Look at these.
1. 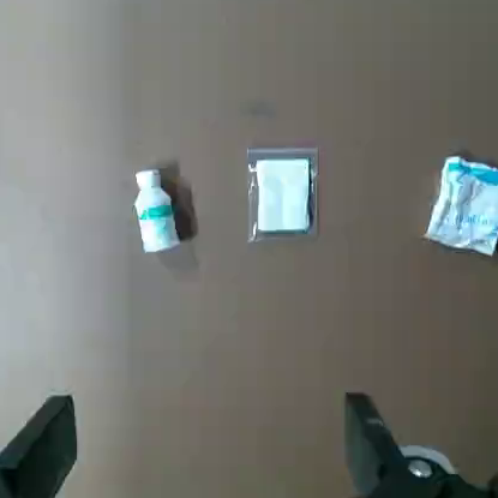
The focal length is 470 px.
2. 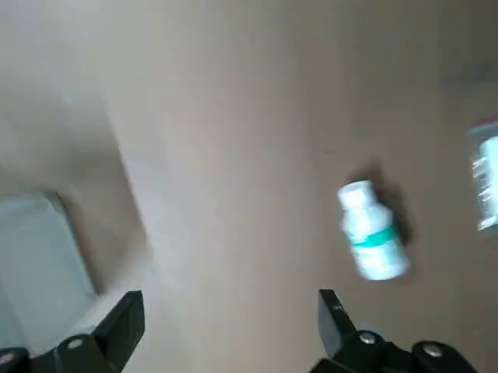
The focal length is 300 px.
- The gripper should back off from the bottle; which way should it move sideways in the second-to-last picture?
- Right.
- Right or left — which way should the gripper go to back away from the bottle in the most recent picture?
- Left.
